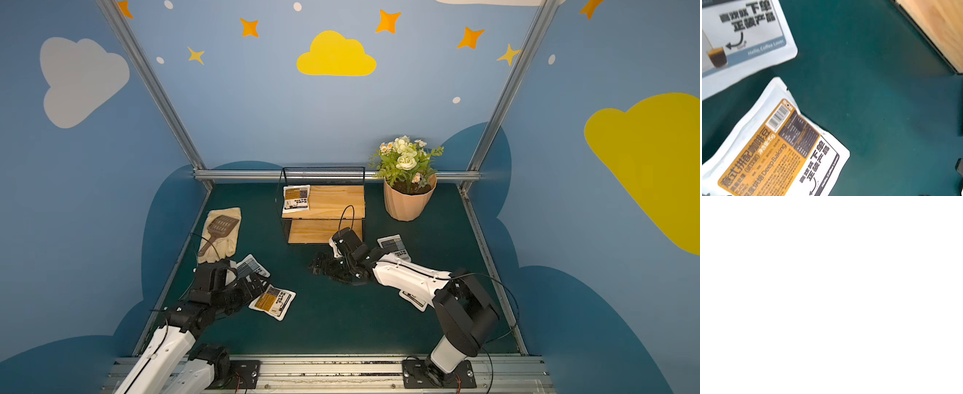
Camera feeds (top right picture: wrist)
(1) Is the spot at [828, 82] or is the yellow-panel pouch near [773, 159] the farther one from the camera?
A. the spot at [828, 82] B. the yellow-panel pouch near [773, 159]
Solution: A. the spot at [828, 82]
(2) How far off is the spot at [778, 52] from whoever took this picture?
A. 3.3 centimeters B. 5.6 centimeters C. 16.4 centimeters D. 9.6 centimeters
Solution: C. 16.4 centimeters
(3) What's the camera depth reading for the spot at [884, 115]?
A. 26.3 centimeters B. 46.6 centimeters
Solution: A. 26.3 centimeters
